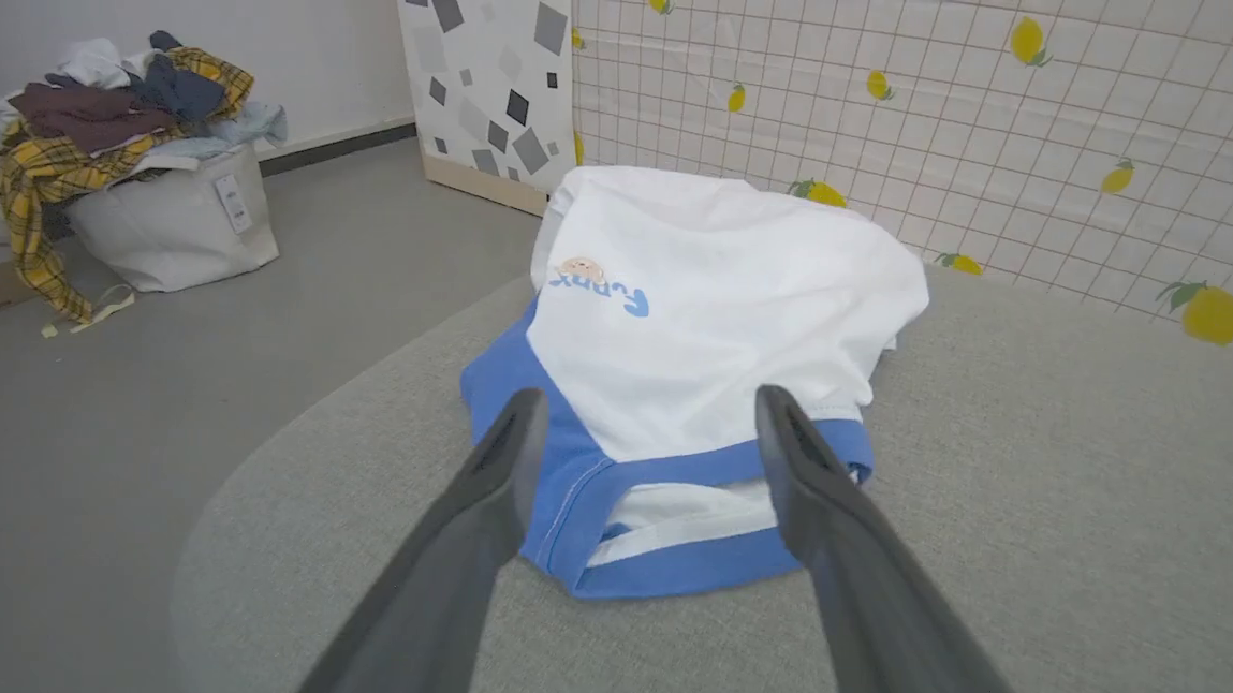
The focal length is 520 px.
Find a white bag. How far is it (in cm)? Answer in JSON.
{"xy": [174, 226], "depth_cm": 101.1}
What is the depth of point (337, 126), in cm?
167.0
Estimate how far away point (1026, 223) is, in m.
0.805
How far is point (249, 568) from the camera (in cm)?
24.7
